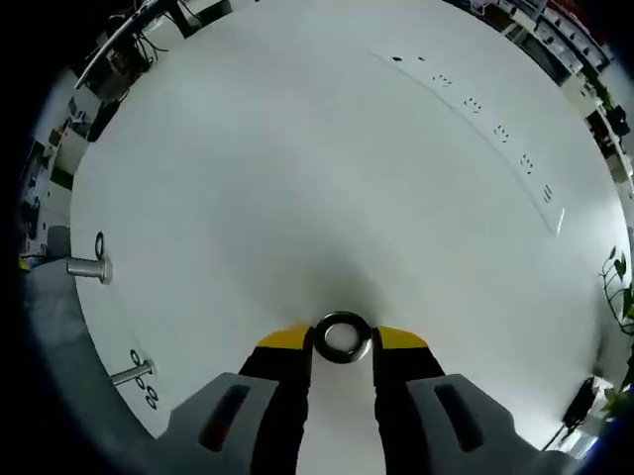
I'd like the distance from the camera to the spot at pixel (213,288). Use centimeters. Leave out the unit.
13.9
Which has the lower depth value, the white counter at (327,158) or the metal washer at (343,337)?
metal washer
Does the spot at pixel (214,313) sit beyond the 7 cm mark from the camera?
yep
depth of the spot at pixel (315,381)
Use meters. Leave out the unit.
0.127
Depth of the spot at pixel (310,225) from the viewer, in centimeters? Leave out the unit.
14.5
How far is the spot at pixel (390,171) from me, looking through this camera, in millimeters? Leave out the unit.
151
